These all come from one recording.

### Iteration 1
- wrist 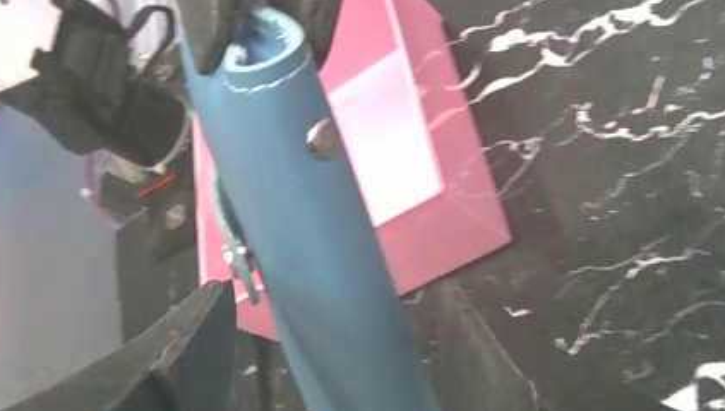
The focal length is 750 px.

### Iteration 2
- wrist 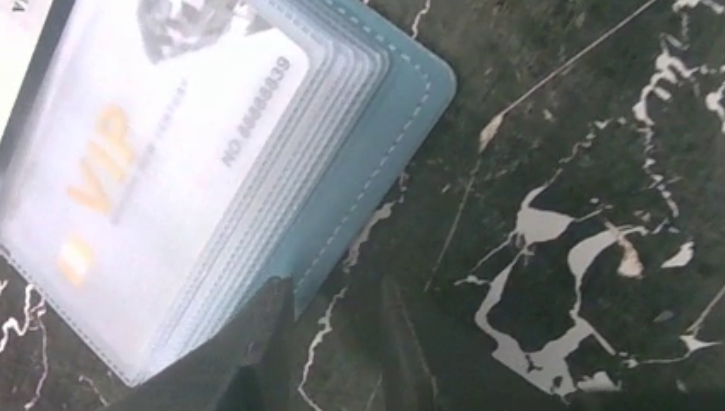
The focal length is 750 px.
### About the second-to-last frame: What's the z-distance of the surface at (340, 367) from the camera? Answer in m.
~0.139 m

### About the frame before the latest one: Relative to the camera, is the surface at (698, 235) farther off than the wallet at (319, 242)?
Yes

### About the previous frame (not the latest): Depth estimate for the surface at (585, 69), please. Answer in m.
~0.386 m

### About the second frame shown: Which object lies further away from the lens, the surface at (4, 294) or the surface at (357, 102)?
The surface at (4, 294)

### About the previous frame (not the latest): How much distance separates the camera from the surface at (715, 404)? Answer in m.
~0.295 m

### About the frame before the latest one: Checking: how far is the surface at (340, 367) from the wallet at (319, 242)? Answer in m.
~0.027 m

